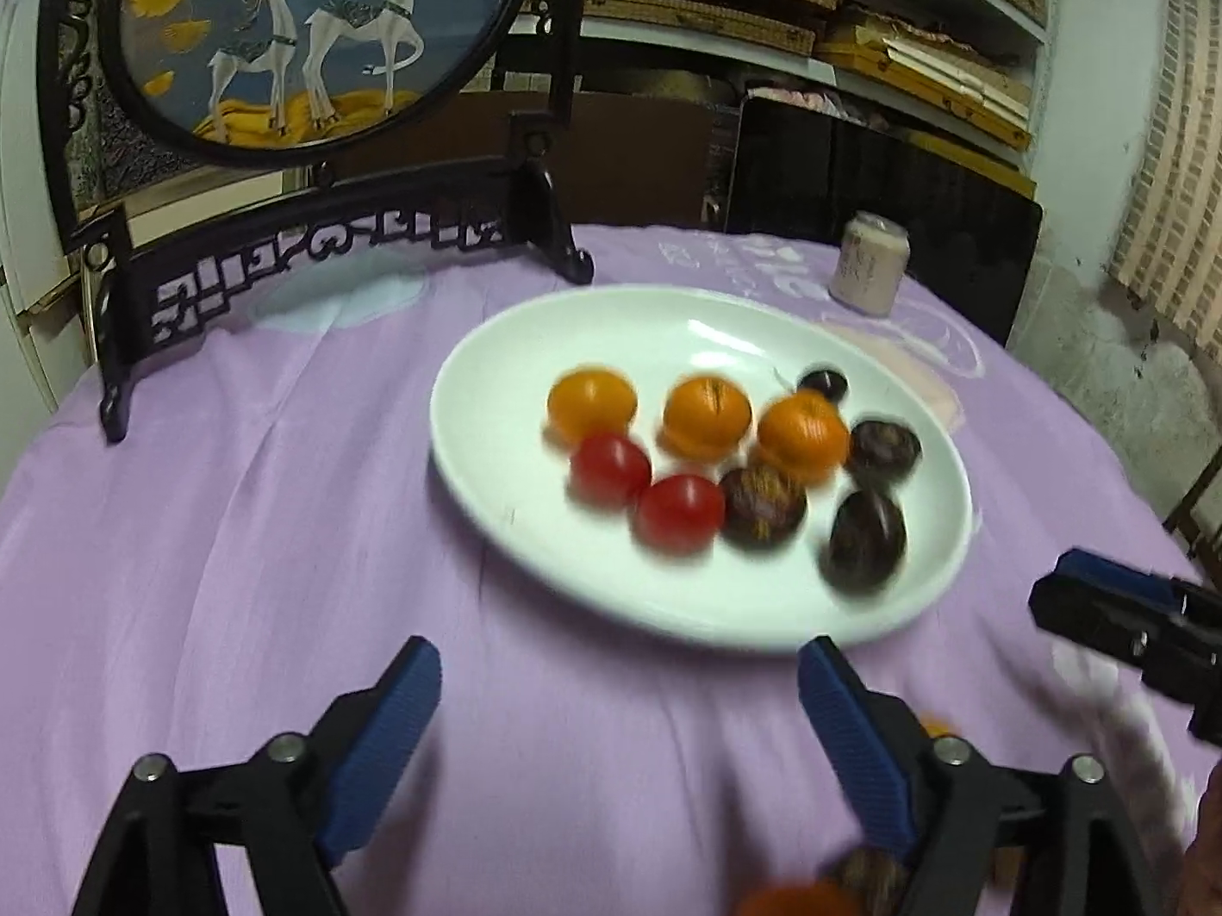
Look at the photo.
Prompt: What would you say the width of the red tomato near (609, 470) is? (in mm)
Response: 30

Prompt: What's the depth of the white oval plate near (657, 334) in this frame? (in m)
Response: 0.315

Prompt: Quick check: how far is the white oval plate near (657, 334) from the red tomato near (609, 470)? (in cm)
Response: 15.1

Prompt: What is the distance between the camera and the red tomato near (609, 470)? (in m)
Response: 0.197

